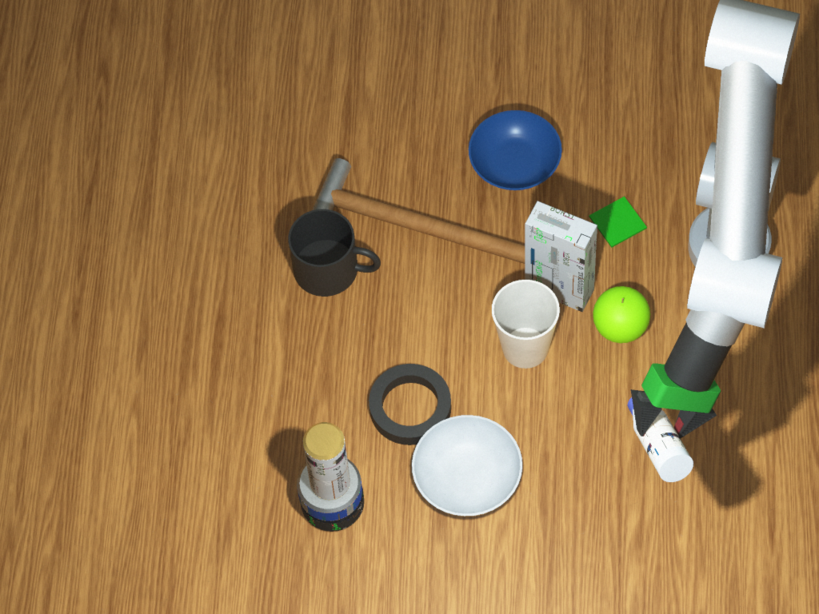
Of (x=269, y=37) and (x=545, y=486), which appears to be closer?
(x=545, y=486)

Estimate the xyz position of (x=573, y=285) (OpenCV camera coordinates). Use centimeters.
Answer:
(22.3, -2.9, 362.6)

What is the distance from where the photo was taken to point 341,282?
3687 mm

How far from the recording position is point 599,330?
362.7 cm

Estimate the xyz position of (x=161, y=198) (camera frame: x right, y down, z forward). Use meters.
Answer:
(-0.354, -0.154, 3.791)

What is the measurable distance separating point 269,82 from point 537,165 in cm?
41.3

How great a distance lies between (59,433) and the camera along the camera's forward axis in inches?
142.69

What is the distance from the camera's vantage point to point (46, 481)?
359.2 cm

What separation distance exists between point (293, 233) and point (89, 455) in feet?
1.355

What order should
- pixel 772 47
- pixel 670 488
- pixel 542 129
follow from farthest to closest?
pixel 542 129 → pixel 670 488 → pixel 772 47

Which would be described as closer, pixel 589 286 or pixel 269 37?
pixel 589 286

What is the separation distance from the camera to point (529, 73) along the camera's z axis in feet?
12.682

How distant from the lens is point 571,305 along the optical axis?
3.677 meters

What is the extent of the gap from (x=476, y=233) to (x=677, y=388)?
584 millimetres

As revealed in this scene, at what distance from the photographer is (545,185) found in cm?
377.7

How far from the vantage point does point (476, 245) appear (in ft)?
12.189

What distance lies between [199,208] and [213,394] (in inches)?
11.65
